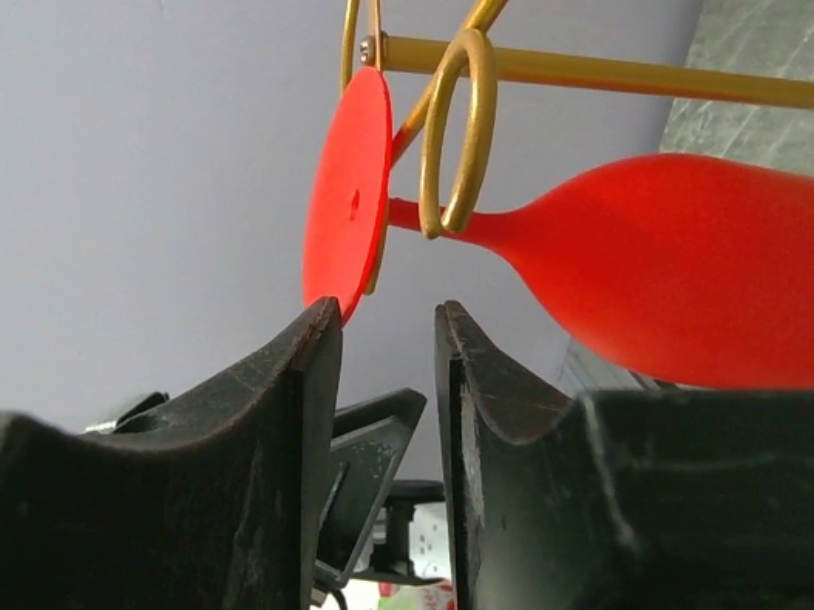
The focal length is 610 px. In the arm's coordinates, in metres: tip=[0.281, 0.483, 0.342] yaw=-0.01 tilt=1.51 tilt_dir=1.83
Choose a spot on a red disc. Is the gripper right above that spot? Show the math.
Red disc: pixel (346, 218)
Spot straight below the gripper: (662, 326)
Gap right in the picture ~ -0.001 m
Gap up in the picture ~ 0.023 m
Picture right, in the arm's axes = (cos(yaw), sin(yaw)) = (cos(-0.01), sin(-0.01)) = (1.000, -0.010)
Picture up, in the arm's axes = (-sin(yaw), cos(yaw)) = (0.010, 1.000)
Move = gap right * picture right + gap up * picture up = -0.001 * (1.000, -0.010) + 0.023 * (0.010, 1.000) = (-0.001, 0.023) m
Goal = tip + move = (0.281, 0.483) + (-0.001, 0.023) = (0.280, 0.506) m
Distance to move = sqrt((-0.001)**2 + 0.023**2) = 0.023 m
Lined up (within 0.02 m)? 0.023 >= 0.02, so no
